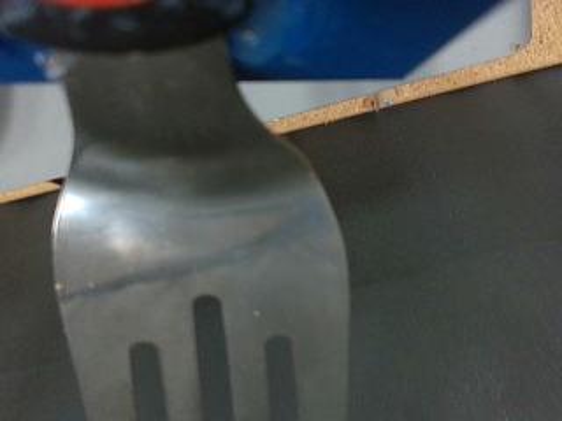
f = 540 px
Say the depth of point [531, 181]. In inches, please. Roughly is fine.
14 inches from the camera.
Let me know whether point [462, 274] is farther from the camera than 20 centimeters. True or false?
true
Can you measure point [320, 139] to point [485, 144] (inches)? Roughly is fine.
roughly 5 inches
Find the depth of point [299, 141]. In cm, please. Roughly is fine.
Looks like 48 centimeters.
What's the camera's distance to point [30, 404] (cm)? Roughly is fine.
Close to 35 centimeters.
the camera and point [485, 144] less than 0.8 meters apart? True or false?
true
